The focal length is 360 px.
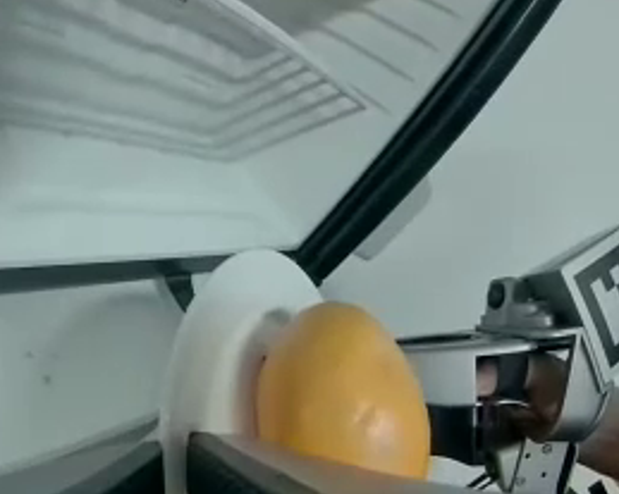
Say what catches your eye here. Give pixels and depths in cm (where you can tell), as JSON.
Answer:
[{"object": "plate", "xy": [221, 335]}, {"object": "food", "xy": [338, 392], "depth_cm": 12.3}]

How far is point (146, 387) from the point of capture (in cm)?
21.7

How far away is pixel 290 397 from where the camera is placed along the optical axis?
12.3cm

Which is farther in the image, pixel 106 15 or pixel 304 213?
pixel 304 213

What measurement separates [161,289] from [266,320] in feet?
0.575

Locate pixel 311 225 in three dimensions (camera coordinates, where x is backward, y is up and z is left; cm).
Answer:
(-43.0, 2.5, -0.3)

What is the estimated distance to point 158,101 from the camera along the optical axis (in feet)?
1.260

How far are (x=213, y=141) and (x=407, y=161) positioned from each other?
0.843ft

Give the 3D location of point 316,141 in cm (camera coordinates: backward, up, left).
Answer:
(-41.7, 12.0, -1.1)

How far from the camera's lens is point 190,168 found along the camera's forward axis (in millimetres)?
385

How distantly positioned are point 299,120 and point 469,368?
0.329 meters

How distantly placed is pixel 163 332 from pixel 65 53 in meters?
0.279

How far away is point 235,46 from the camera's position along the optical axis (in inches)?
16.03

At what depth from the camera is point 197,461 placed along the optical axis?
0.317 feet

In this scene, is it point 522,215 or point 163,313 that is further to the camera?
point 522,215

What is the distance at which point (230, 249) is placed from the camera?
1.081 feet

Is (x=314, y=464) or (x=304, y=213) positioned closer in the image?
(x=314, y=464)

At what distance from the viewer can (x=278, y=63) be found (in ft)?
1.394
